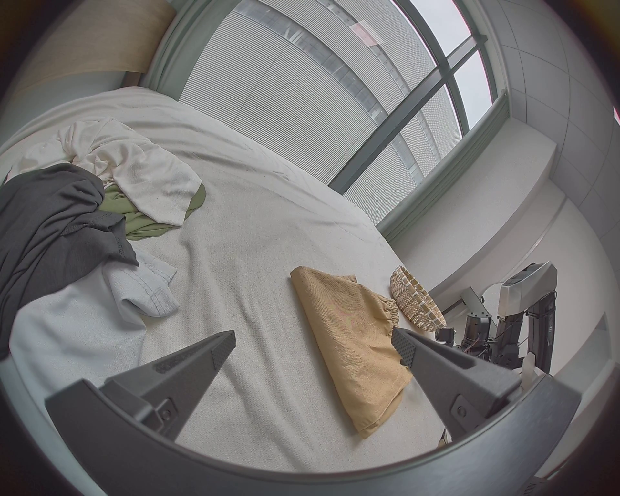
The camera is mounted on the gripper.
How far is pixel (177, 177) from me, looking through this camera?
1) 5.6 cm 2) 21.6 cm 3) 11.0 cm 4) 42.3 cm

2) 21.6 cm

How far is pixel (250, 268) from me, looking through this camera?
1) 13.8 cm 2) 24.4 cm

2) 24.4 cm

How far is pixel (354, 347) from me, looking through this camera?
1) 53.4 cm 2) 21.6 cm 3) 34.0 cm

2) 21.6 cm

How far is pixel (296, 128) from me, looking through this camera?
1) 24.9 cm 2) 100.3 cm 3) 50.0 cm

2) 100.3 cm

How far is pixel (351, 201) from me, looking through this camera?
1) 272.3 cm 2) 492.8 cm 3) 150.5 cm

3) 150.5 cm

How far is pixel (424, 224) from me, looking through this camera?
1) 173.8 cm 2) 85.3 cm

1) 173.8 cm

